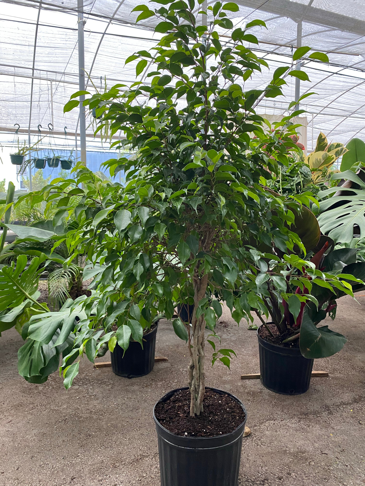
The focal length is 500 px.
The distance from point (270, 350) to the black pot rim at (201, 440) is 0.85 metres.
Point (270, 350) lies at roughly 2.36 metres from the camera.
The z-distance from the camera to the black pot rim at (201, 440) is 1.60 metres.
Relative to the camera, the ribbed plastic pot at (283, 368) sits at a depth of 2.34 metres.
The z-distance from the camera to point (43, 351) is 2.09 metres.
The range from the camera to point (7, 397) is 2.30 metres.
